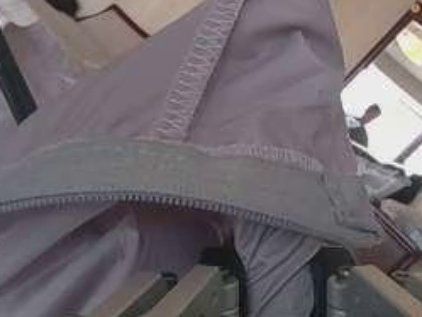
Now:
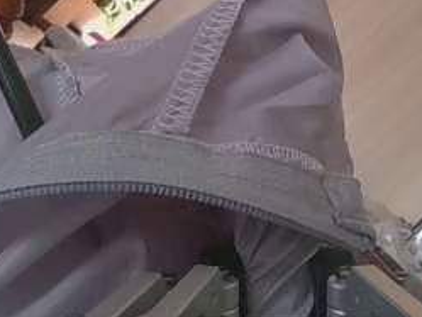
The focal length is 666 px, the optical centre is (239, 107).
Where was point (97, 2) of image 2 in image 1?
out of view
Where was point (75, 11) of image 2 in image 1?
out of view
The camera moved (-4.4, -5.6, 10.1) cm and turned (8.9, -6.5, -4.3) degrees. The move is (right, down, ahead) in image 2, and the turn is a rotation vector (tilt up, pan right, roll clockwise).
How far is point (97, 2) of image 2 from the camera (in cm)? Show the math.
Match in image 1: out of view, so can't triangulate
Depth: about 613.0 cm
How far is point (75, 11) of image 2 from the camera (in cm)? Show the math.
Match in image 1: out of view, so can't triangulate
Depth: about 587.8 cm
